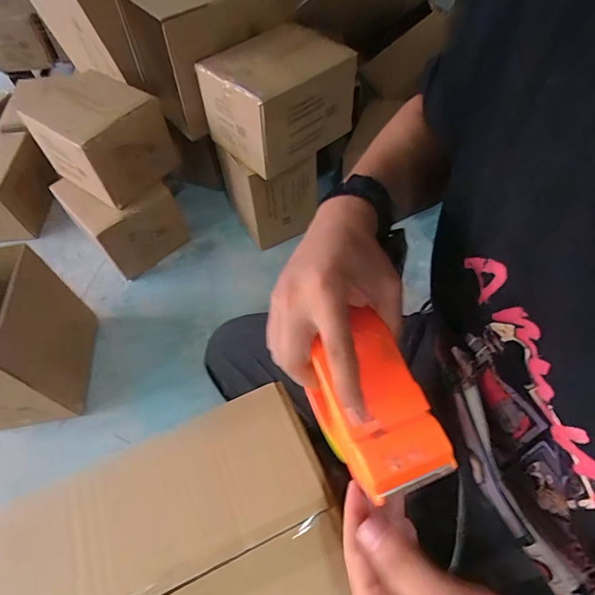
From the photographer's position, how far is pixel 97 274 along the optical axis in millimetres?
1391

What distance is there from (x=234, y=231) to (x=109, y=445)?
0.779 metres

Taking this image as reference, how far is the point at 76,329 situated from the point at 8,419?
275mm

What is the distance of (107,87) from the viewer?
1.129 m

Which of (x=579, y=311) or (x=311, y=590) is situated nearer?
(x=579, y=311)

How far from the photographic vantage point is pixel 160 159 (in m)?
1.274

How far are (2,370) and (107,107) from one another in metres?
0.712

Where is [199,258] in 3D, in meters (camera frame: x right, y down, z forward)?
(-0.331, -0.131, 1.414)

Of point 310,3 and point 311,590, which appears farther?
point 310,3

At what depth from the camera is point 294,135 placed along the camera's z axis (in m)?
1.094

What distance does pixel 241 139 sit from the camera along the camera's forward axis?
3.593 feet

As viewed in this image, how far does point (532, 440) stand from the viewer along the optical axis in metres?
0.305

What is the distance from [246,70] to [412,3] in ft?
1.832

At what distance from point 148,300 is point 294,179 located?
0.594 meters

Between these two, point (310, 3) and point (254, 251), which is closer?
point (310, 3)

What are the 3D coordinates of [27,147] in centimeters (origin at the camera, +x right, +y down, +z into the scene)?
(-82.7, -45.9, 128.7)

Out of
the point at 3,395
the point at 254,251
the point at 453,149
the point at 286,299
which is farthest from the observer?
the point at 254,251

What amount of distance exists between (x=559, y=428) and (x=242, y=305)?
1133 millimetres

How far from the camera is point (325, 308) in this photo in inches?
11.08

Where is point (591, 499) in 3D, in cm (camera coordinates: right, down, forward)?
(16.4, 11.3, 23.4)

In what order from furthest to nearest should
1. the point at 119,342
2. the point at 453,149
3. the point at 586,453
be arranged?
1. the point at 119,342
2. the point at 453,149
3. the point at 586,453

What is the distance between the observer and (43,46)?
1.714 m

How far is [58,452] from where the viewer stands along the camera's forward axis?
1113mm
